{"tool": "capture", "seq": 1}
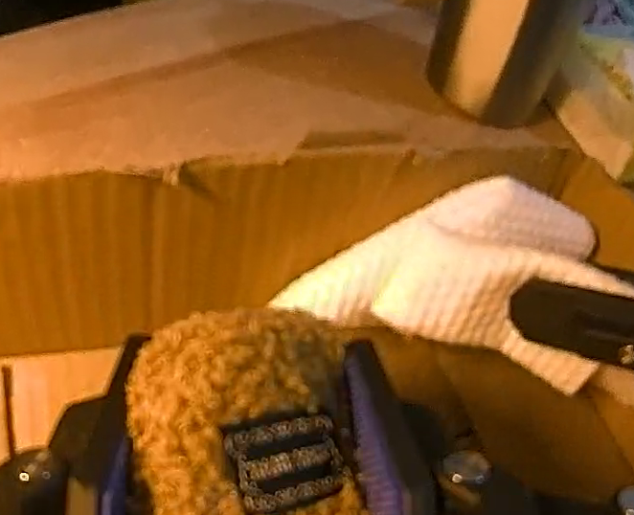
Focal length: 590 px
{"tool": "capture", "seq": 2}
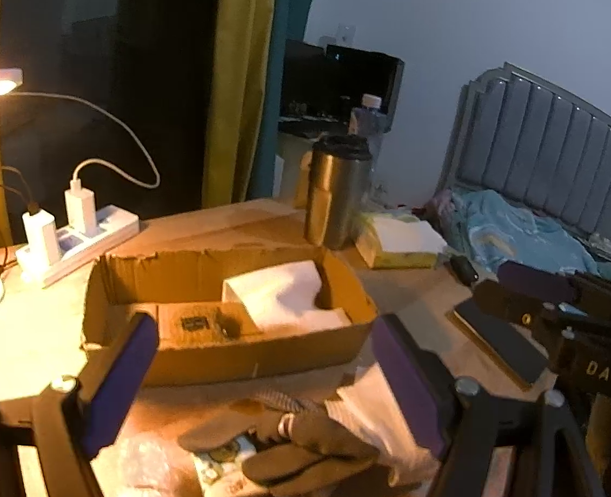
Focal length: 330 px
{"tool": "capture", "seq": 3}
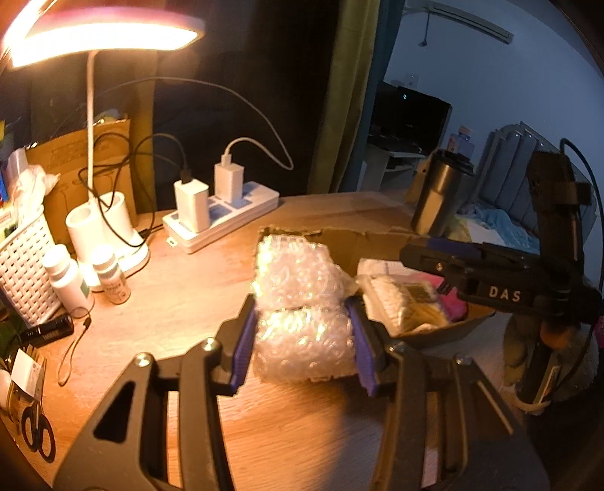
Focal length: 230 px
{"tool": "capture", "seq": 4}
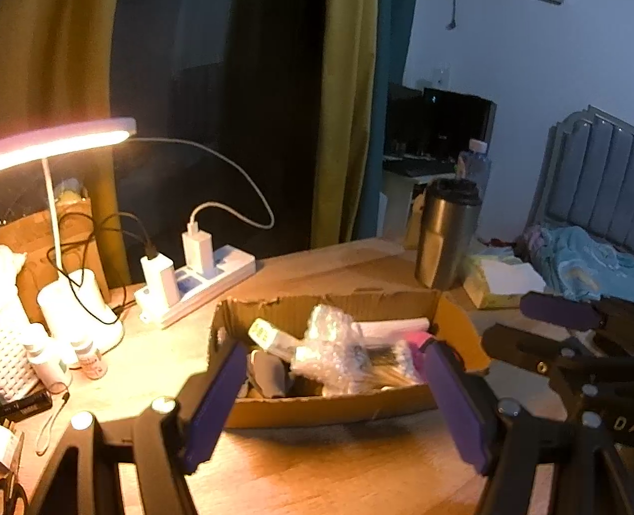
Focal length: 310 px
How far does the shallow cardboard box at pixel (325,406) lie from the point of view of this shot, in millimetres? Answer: 224 mm
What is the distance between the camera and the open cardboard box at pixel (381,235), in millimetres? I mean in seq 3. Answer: 256 mm
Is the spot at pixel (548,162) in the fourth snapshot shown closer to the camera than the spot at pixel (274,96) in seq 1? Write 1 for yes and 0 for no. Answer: 0
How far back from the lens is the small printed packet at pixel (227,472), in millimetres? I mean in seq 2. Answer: 187 mm
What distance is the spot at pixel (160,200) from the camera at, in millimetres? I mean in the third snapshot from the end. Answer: 959 mm
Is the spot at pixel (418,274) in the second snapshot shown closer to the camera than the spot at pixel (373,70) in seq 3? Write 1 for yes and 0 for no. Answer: 1
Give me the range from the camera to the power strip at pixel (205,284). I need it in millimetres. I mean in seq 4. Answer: 406 mm
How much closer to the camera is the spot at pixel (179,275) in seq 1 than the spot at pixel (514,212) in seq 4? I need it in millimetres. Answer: 1644 mm
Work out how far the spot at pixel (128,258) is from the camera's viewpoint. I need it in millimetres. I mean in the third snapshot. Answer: 228 mm
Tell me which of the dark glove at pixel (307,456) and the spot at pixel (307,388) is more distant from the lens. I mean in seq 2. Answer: the spot at pixel (307,388)
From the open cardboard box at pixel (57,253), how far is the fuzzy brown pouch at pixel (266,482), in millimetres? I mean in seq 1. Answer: 86 mm
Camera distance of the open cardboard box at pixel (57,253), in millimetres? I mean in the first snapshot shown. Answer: 138 mm
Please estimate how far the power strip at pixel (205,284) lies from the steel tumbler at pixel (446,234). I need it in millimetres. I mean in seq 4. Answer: 349 mm
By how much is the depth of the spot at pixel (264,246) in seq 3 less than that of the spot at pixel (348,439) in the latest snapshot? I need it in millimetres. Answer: 140 mm
